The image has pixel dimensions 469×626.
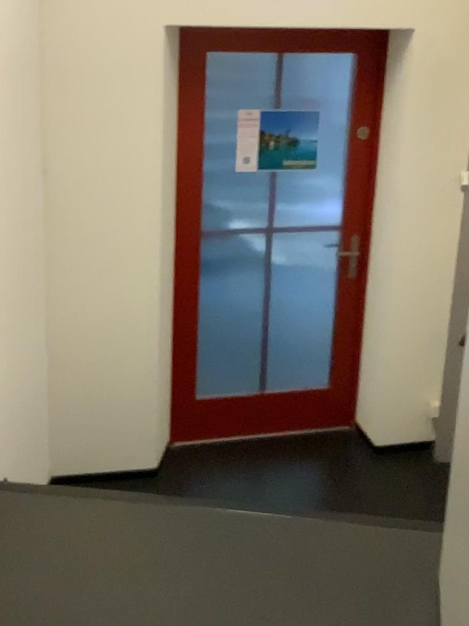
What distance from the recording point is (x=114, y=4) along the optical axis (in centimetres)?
437

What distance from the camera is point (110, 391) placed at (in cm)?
495

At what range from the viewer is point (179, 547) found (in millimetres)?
2757

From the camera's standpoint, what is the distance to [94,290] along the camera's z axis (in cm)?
475

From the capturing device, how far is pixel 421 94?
493cm

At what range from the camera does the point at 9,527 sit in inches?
111

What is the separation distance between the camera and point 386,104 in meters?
4.96

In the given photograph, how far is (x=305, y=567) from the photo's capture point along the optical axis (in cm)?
269

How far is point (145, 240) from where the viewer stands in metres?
4.79
